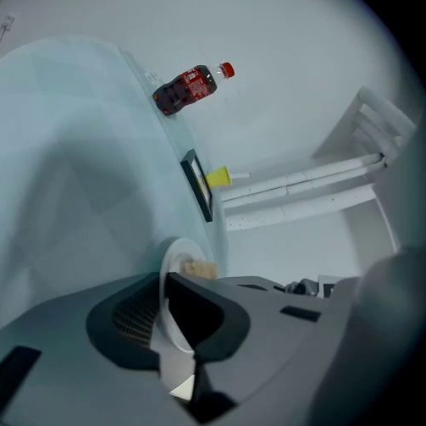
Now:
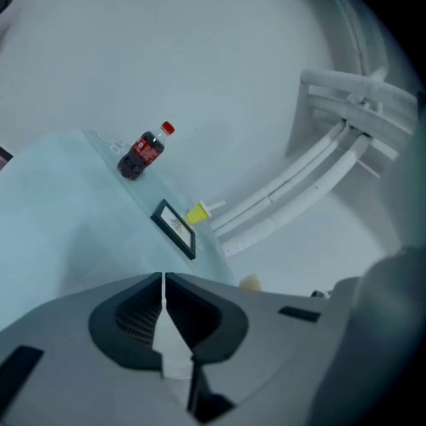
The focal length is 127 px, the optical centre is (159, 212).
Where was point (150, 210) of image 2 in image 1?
[180, 155]
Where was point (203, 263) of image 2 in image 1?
[213, 230]
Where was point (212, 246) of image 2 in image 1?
[219, 216]
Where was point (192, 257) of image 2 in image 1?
[209, 219]
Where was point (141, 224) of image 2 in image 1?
[172, 167]
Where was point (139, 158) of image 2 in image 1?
[184, 91]
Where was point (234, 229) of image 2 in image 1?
[242, 206]
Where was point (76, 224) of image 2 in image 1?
[102, 137]
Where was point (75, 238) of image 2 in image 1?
[99, 155]
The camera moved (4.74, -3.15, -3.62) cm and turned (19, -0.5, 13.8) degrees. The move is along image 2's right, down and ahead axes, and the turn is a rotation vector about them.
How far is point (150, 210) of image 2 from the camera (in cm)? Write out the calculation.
Match in image 1: (180, 155)
Lens distortion: small
Corrected for the turn = (180, 155) rotated by (-19, 0.5, -13.8) degrees = (171, 197)
Parallax in x = 171 − 150 = 21 px
Pixels from centre = 171 − 159 = 12 px
Depth = (focal length × move right − pixels from centre × move ahead) / parallax = (127 × 4.74 − 12 × (-3.62)) / 21 = (601.98 − (-43.44)) / 21 = 645.42 / 21 = 30.7 cm
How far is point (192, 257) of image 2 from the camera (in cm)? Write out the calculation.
Match in image 1: (209, 219)
Lens distortion: small
Corrected for the turn = (209, 219) rotated by (-19, 0.5, -13.8) degrees = (219, 250)
Parallax in x = 219 − 192 = 27 px
Pixels from centre = 219 − 159 = 60 px
Depth = (focal length × move right − pixels from centre × move ahead) / parallax = (127 × 4.74 − 60 × (-3.62)) / 27 = (601.98 − (-217.2)) / 27 = 819.18 / 27 = 30.3 cm
